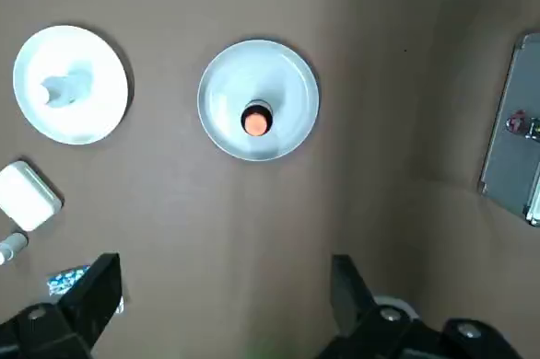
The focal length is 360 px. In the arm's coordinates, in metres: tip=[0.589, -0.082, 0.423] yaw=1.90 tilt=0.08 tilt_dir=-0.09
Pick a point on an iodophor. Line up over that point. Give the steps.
Iodophor: pixel (257, 119)
Spot straight below the gripper: (252, 134)
Offset right in the picture ≈ 0.006 m
Offset up in the picture ≈ 0.020 m
Picture right, in the arm's axes = (cos(yaw), sin(yaw)) = (cos(1.90), sin(1.90)) = (-0.323, 0.946)
Picture up, in the arm's axes = (-sin(yaw), cos(yaw)) = (-0.946, -0.323)
Move = offset right * picture right + offset up * picture up = 0.006 * (-0.323, 0.946) + 0.020 * (-0.946, -0.323) = (-0.021, -0.001) m
Goal = tip + move = (0.589, -0.082) + (-0.021, -0.001) = (0.568, -0.083) m
Distance to move = sqrt((-0.021)^2 + (-0.001)^2) = 0.021 m
Lined up before the move (within 0.02 m)? 0.021 >= 0.02, so no
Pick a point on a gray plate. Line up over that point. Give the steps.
Gray plate: pixel (292, 71)
Spot straight below the gripper: (252, 134)
Offset right in the picture ≈ 0.057 m
Offset up in the picture ≈ 0.081 m
Picture right, in the arm's axes = (cos(yaw), sin(yaw)) = (cos(1.90), sin(1.90)) = (-0.323, 0.946)
Picture up, in the arm's axes = (-sin(yaw), cos(yaw)) = (-0.946, -0.323)
Move = offset right * picture right + offset up * picture up = 0.057 * (-0.323, 0.946) + 0.081 * (-0.946, -0.323) = (-0.095, 0.028) m
Goal = tip + move = (0.589, -0.082) + (-0.095, 0.028) = (0.494, -0.054) m
Distance to move = sqrt((-0.095)^2 + 0.028^2) = 0.099 m
Lined up before the move (within 0.02 m)? 0.099 >= 0.02, so no
